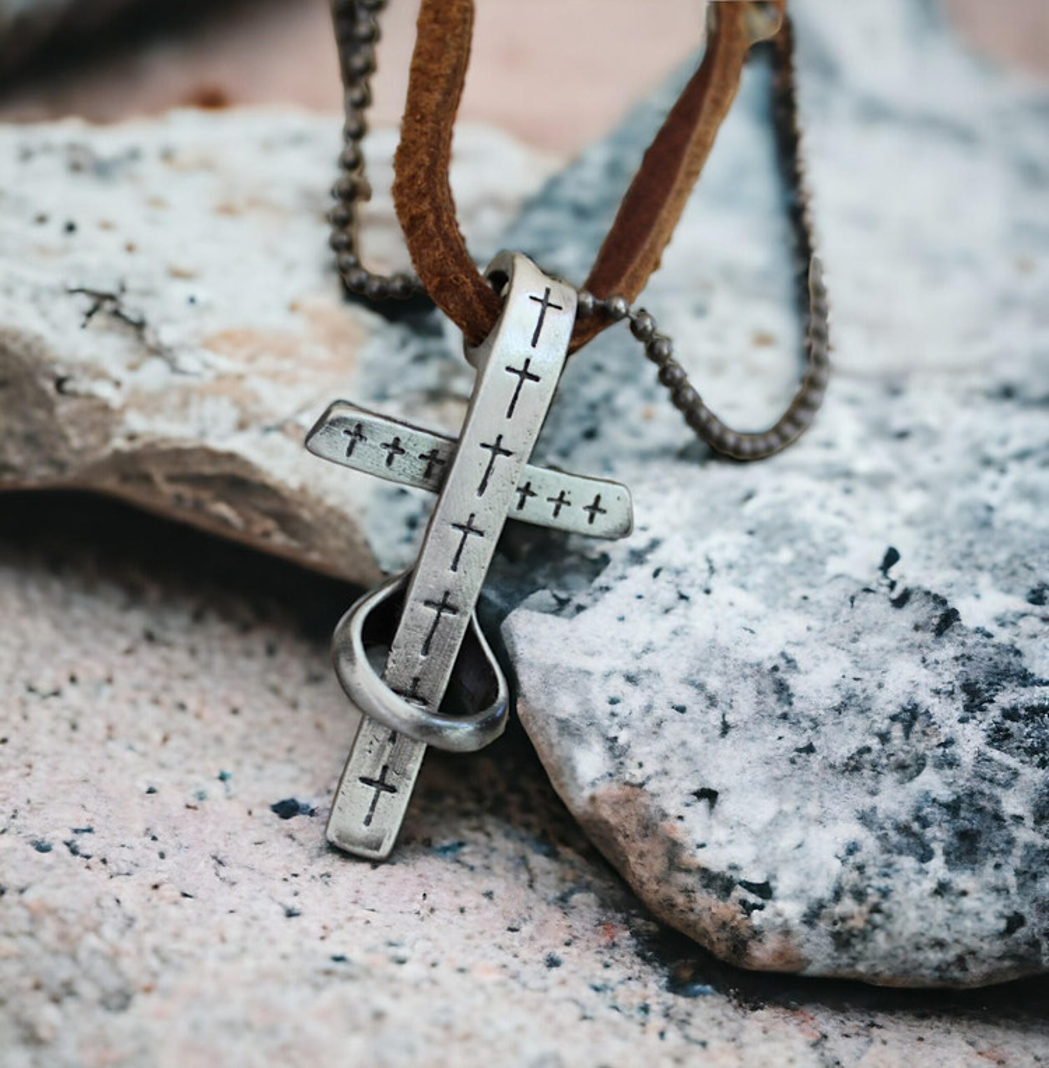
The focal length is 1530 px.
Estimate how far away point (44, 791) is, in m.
0.110
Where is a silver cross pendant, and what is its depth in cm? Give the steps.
Position in the image: (437, 597)
Opposite edges: (361, 853), (537, 270)
Size in pixels = √((537 - 361)² + (853 - 270)²) = 609 px
Actual size ≈ 4.4 cm
Distance = focal length × actual size / size in pixels = 1530 × 4.4 / 609 = 11.1 cm
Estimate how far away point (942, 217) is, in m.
0.162
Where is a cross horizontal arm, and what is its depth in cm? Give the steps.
Position in the image: (435, 460)
Opposite edges: (315, 427), (631, 519)
Size in pixels = √((631 - 315)² + (519 - 427)²) = 329 px
Actual size ≈ 2.4 cm
Distance = focal length × actual size / size in pixels = 1530 × 2.4 / 329 = 11.2 cm
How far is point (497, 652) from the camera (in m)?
0.116
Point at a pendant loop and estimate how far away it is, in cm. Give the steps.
Position in the image: (404, 712)
Opposite edges: (339, 622), (501, 733)
Size in pixels = √((501 - 339)² + (733 - 622)²) = 196 px
Actual size ≈ 1.4 cm
Distance = focal length × actual size / size in pixels = 1530 × 1.4 / 196 = 10.9 cm
